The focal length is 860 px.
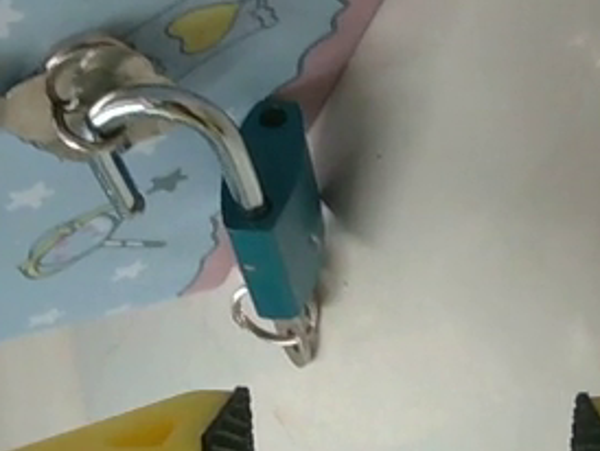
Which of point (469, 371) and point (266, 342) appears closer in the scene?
point (469, 371)

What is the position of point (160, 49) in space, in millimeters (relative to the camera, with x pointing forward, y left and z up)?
(116, 18, 24)

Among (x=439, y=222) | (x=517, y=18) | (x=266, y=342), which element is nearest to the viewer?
(x=517, y=18)

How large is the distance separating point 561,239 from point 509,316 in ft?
0.052

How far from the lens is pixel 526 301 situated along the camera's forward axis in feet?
0.367

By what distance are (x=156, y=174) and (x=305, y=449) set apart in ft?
0.220

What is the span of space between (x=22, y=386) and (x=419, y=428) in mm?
298

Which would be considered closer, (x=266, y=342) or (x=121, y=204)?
(x=121, y=204)

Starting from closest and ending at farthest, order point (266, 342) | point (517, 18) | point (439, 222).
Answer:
point (517, 18), point (439, 222), point (266, 342)

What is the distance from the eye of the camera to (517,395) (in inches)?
4.60

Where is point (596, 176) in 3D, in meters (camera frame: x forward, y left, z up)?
(0.098, -0.035, 0.006)

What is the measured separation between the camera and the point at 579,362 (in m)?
0.106

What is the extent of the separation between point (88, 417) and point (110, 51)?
0.226 meters

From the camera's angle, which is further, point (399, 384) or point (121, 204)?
point (399, 384)

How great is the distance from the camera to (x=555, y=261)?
10.6cm

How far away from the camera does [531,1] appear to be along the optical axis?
3.96 inches

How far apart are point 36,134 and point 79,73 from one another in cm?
1.1

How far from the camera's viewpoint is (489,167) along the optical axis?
4.46 inches

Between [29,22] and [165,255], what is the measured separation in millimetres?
69

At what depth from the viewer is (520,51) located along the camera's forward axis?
10.4 cm

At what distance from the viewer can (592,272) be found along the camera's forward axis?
101 mm

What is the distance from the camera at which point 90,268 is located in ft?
0.520

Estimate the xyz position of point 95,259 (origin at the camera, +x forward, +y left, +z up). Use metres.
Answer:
(0.157, 0.035, -0.005)
